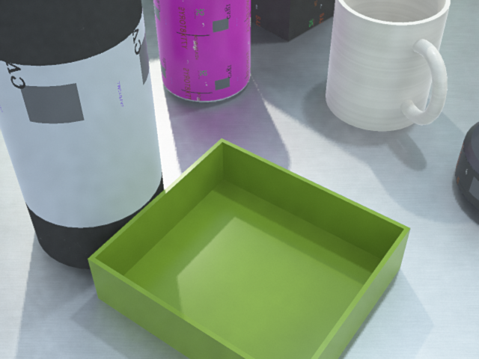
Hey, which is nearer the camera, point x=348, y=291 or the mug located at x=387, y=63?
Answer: Point x=348, y=291
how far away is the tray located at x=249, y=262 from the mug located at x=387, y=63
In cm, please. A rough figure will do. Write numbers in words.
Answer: Seventeen centimetres
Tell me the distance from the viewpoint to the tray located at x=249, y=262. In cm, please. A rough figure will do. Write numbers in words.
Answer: Forty-three centimetres
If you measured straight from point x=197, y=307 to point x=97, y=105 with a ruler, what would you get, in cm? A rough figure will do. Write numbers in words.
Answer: Fourteen centimetres
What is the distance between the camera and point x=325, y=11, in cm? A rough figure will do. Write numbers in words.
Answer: Sixty-two centimetres
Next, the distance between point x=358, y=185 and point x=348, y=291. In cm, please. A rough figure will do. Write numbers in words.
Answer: Ten centimetres
